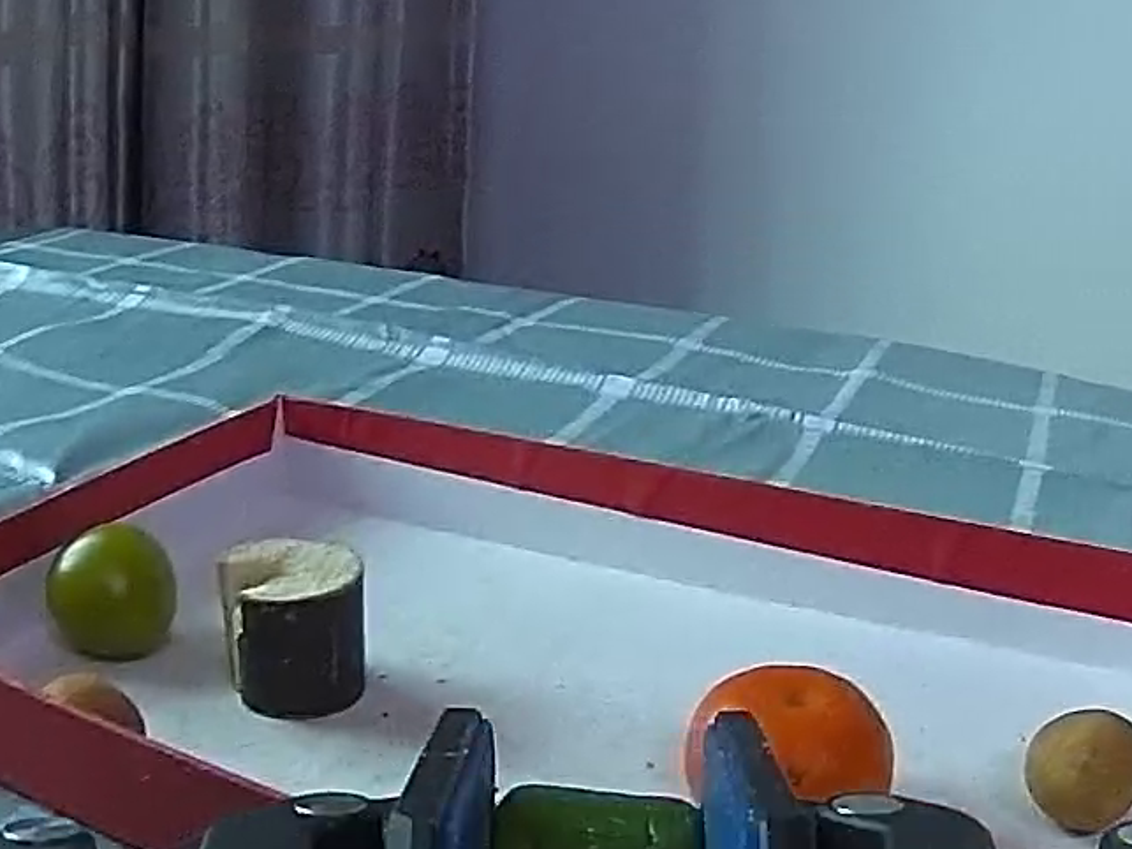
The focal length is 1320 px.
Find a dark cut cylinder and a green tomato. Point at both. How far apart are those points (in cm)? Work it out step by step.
Dark cut cylinder: at (291, 601), depth ≈ 30.1 cm
Green tomato: at (115, 585), depth ≈ 32.2 cm
Gap across the image ≈ 5.3 cm
Depth gap = 32.2 - 30.1 = 2.1 cm
Distance = √(gap across the image² + depth gap²) = √(5.3² + 2.1²) = 5.7 cm
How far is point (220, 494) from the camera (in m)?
0.415
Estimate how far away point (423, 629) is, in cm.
35.9
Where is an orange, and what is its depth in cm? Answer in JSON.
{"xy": [830, 735], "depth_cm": 26.6}
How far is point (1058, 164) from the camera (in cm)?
112.5
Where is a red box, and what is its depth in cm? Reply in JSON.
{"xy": [956, 608], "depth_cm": 36.6}
